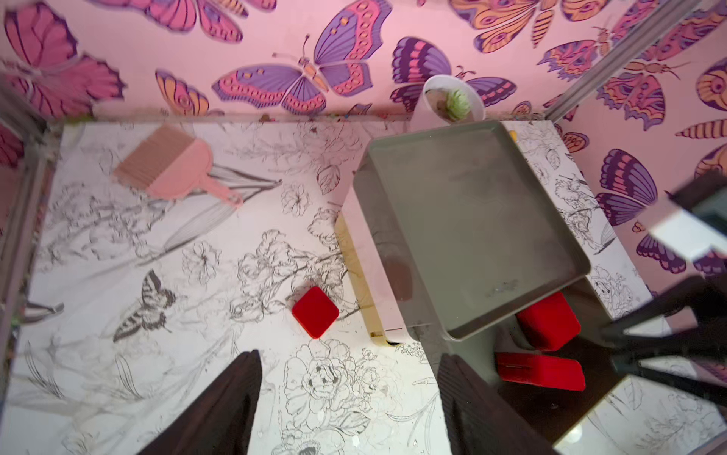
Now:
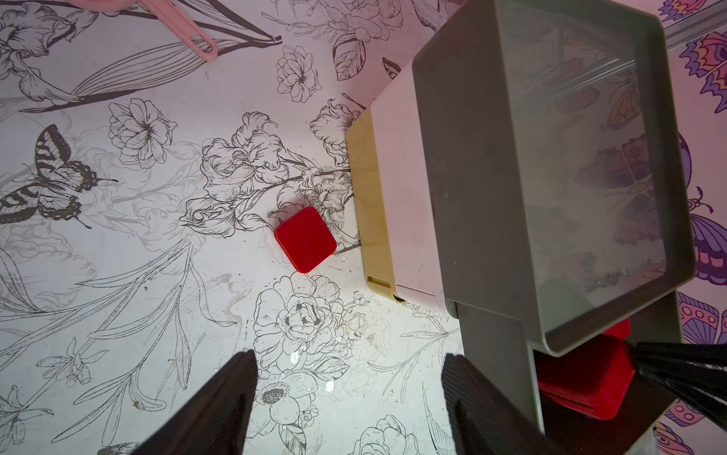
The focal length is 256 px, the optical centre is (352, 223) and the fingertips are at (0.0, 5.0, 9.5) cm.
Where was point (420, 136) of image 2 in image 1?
[365, 222]
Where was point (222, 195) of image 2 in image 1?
[253, 291]
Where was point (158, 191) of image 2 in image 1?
[211, 298]
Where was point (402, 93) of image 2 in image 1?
[352, 199]
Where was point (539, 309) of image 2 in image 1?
[438, 313]
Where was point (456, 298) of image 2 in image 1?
[411, 324]
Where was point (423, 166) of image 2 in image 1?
[372, 241]
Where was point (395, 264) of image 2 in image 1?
[380, 315]
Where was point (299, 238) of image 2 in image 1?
[308, 311]
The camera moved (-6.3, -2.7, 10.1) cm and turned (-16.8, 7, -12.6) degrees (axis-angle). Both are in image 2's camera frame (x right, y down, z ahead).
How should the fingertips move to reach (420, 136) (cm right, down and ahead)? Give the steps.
Match in image 1: (365, 222)
Lens distortion: small
Corrected for the turn = (365, 222) rotated by (16.8, -7, 12.6) degrees = (342, 145)
Disparity in x = 342 - 420 = -78 px
Pixels from centre = 342 - 352 = -10 px
Depth = (focal length × move right - pixels from centre × move ahead) / disparity = (256 × (-6.3) - (-10) × 10.1) / (-78) = (-1612.8 - (-101)) / (-78) = -1511.8 / (-78) = 19.4 cm
Right of the camera ≈ 5.2 cm
Down from the camera ≈ -6.2 cm
Offset = (right, down, depth) - fingertips = (5.2, -6.2, 19.4) - (0.0, 5.0, 9.5) = (5.2, -11.2, 9.9) cm
Between the fingers? no
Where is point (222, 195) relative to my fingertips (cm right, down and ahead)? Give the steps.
Match in image 1: (253, 291)
Lens distortion: small
Corrected for the turn = (253, 291) rotated by (16.8, -7, 12.6) degrees = (213, 189)
Disparity in x = 213 - 222 = -9 px, too small to triangulate
Depth ≈ 27.5 cm
Right of the camera ≈ -13.9 cm
Down from the camera ≈ -2.7 cm
Offset = (right, down, depth) - fingertips = (-13.9, -2.7, 27.5) - (0.0, 5.0, 9.5) = (-13.9, -7.7, 18.0) cm
Between the fingers? no
